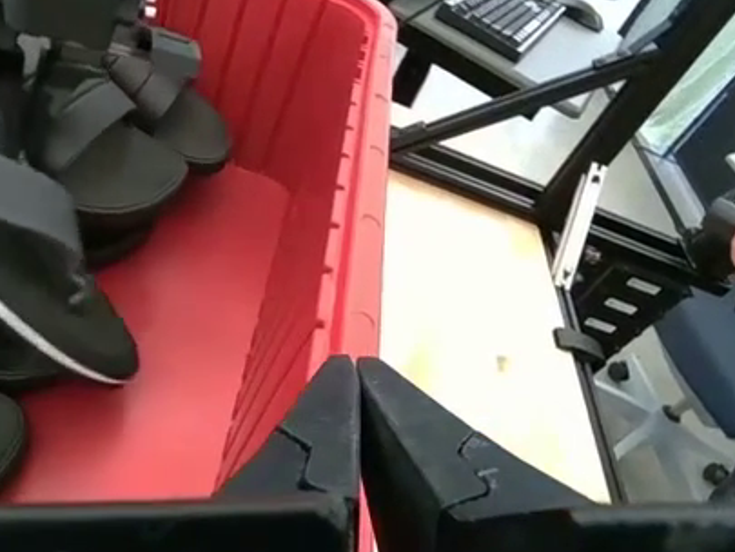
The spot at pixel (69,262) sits 29.2 centimetres from the camera.
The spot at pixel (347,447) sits 7.0 centimetres from the camera.
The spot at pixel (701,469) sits 187.2 centimetres from the camera.
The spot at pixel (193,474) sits 37.4 centimetres from the camera.
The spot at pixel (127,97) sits 41.0 centimetres from the camera.
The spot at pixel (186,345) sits 43.5 centimetres from the camera.
